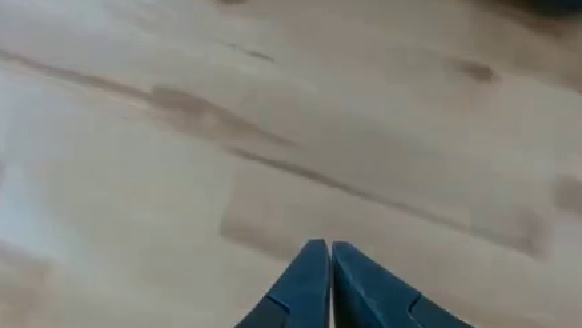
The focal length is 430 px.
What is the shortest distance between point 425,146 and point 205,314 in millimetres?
143

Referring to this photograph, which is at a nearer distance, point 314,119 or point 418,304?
point 418,304

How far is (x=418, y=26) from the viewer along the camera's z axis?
24.4 cm

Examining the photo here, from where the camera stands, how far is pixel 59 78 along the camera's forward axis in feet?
0.843

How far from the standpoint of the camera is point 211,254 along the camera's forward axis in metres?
0.223

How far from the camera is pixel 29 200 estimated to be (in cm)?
24.1

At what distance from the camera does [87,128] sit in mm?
247

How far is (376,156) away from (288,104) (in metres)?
0.055

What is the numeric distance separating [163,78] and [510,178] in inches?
7.73

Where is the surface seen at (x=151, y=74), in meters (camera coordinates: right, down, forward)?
(-0.080, -0.051, 0.251)

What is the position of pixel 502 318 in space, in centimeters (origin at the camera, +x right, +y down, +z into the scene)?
(10.4, 7.5, 20.5)

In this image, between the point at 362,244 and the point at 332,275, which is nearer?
the point at 332,275

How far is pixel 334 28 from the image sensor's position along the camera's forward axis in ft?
0.813

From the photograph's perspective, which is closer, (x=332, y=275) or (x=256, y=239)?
(x=332, y=275)

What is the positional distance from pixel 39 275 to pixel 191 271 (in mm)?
84

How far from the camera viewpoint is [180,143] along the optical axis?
0.239 m

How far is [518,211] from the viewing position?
0.710ft

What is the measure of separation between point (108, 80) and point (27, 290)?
0.123 meters

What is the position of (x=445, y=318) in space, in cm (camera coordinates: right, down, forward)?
(2.4, 2.4, 6.5)

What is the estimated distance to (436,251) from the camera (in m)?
0.215

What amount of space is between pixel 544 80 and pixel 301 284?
214mm
